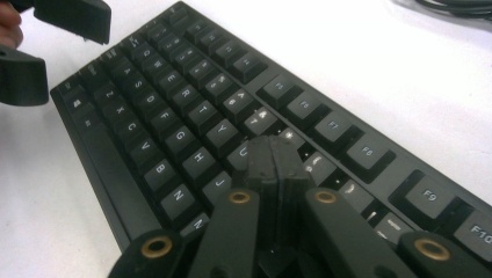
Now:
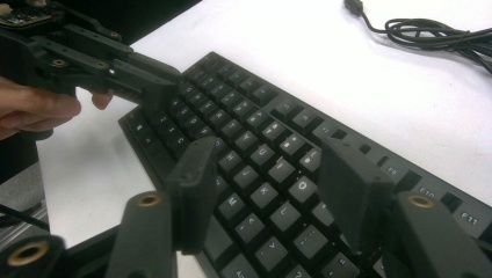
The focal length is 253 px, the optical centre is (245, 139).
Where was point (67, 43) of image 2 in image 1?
out of view
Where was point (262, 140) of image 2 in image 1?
[245, 133]
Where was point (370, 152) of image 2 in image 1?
[396, 162]
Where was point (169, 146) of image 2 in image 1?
[117, 134]
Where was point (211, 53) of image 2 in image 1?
[179, 4]
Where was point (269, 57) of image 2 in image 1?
[256, 14]
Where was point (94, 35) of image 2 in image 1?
out of view
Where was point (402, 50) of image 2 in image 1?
[427, 15]
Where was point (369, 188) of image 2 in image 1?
on the gripper
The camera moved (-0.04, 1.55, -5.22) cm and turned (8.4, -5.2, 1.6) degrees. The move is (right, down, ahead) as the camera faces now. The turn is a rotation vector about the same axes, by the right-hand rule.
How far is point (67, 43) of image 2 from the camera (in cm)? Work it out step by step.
In image 1: out of view, so can't triangulate
Estimated depth ~ 19.1 cm
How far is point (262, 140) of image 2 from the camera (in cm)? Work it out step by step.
In image 1: (245, 133)
Lens distortion: small
Corrected for the turn = (245, 133) rotated by (-8.4, 5.2, -1.6) degrees = (269, 170)
Disparity in y = 170 - 140 = 30 px
Pixels from centre = 170 - 139 = 31 px
Depth = (focal length * move down - pixels from centre * move ahead) / disparity = (253 * 1.55 - 31 * (-5.22)) / 30 = (392.15 - (-161.82)) / 30 = 553.97 / 30 = 18.5 cm
